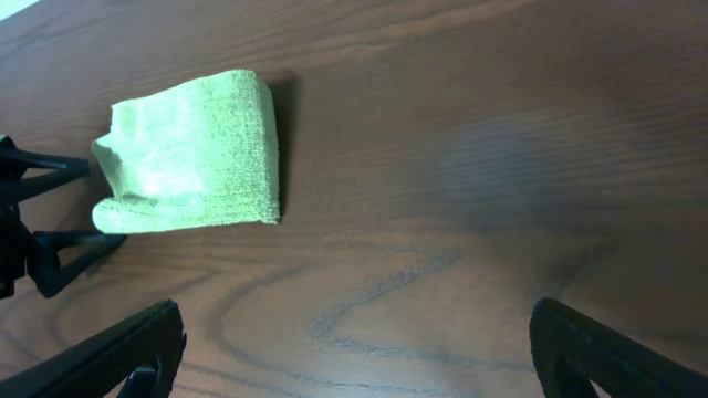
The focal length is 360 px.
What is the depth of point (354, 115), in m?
0.295
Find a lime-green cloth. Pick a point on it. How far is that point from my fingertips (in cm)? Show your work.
Where the fingertips would meet: pixel (350, 329), depth ≈ 9.5 cm
Lime-green cloth: pixel (185, 153), depth ≈ 28.8 cm
Ahead = object depth − fingertip depth = 28.8 − 9.5 = 19.3 cm
Right of the fingertips ≈ -13.3 cm
Down from the fingertips ≈ -7.1 cm
Distance = √(ahead² + right² + down²) = √(19.3² + (-13.3)² + (-7.1)²) = 24.5 cm
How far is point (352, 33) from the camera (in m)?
0.325
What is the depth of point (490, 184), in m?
0.235
